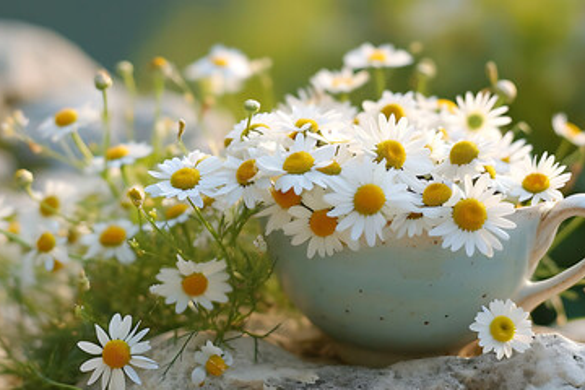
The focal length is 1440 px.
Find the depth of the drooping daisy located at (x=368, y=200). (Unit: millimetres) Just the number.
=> 496
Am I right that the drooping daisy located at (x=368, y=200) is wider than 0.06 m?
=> no
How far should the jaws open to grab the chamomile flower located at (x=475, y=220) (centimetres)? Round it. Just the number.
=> 3
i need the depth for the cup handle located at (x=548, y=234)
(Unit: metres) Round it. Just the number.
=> 0.54
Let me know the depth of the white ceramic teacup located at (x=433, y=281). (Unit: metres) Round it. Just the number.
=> 0.52
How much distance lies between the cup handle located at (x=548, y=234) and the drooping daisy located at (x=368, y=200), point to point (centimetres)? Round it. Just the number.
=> 9
